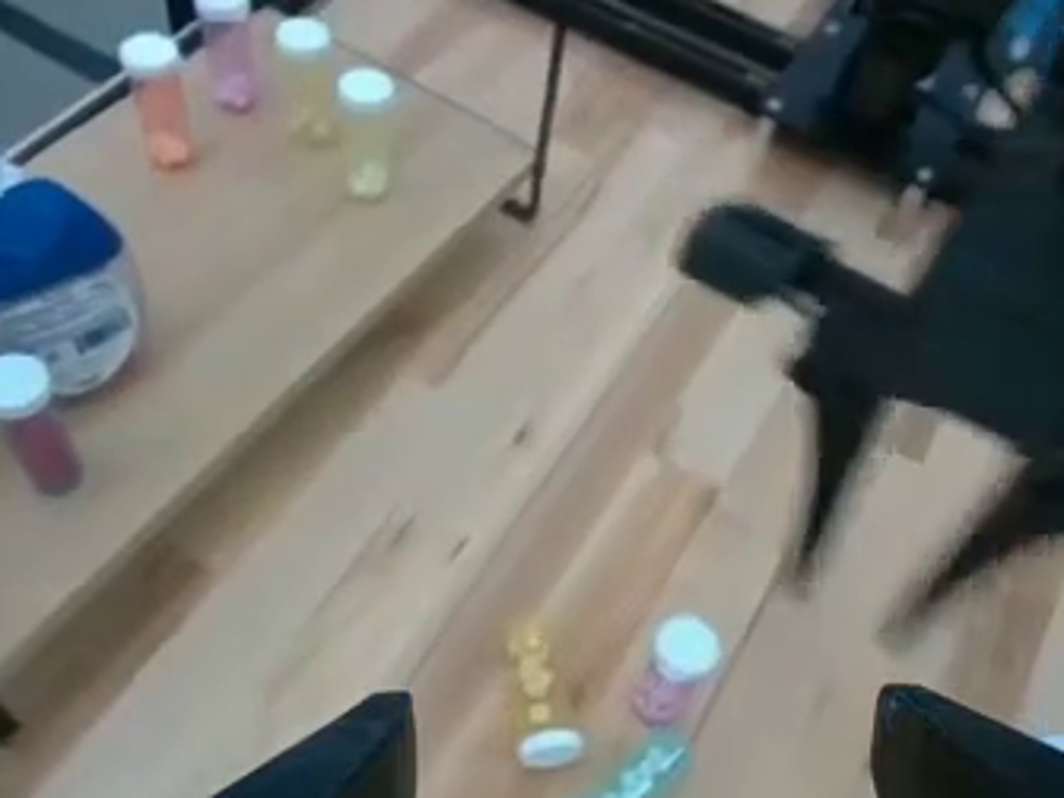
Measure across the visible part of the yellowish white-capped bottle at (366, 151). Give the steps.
Physical size ≈ 6.5 cm
Opposite edges: (366, 68), (366, 198)
Apparent size = 198 - 68 = 130 px
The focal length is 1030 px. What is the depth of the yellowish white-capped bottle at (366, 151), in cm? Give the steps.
Depth = focal length × physical size / apparent size = 1030 × 6.5 / 130 = 51.5 cm
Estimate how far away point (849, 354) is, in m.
0.276
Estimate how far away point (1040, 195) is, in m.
0.248
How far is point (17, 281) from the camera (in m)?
0.386
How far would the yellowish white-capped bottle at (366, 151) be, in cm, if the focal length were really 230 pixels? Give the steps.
Depth = focal length × physical size / apparent size = 230 × 6.5 / 130 = 11.5 cm
